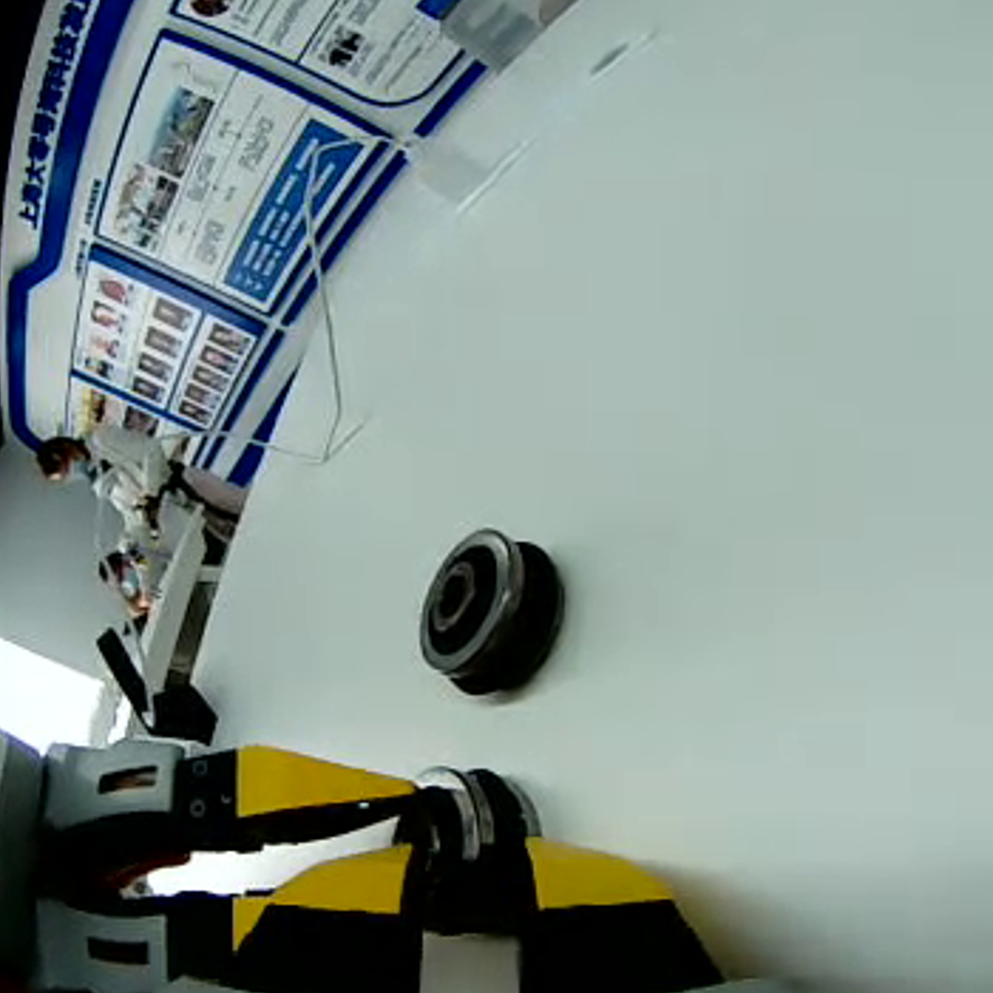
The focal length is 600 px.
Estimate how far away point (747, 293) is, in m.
0.136
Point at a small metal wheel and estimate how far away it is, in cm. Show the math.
Location: (492, 614)
Opposite edges: (464, 691), (518, 542)
Span in pixels = sqrt((518 - 464)**2 + (691 - 542)**2) = 158 px
Actual span ~ 4.1 cm
Depth = focal length * actual span / span in pixels = 600 * 4.1 / 158 = 15.6 cm
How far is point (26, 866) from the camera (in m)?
0.125
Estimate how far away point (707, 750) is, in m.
0.102
